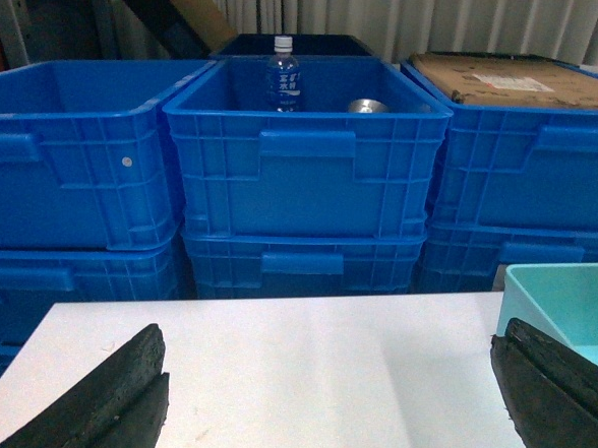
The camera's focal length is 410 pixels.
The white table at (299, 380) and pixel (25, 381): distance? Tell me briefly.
approx 10.4 in
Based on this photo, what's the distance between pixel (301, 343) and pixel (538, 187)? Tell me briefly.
About 14.2 in.
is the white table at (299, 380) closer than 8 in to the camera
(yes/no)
no
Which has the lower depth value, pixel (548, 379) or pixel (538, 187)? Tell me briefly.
Going with pixel (548, 379).
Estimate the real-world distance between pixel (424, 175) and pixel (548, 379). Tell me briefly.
Just about 16.7 in.
